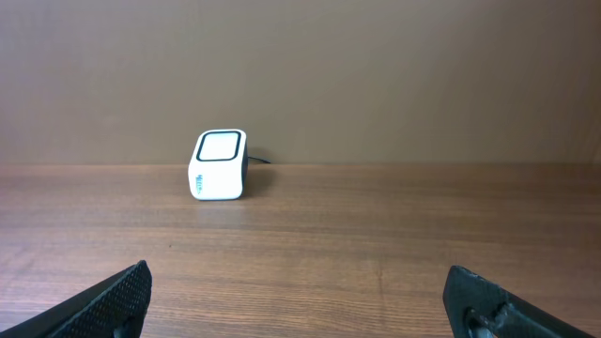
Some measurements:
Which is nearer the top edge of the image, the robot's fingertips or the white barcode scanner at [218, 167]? the white barcode scanner at [218, 167]
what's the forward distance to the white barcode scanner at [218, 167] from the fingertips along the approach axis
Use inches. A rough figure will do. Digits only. 15
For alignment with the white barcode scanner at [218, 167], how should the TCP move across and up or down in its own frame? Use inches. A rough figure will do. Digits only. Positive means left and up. [5, -5]
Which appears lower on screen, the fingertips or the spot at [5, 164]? the fingertips
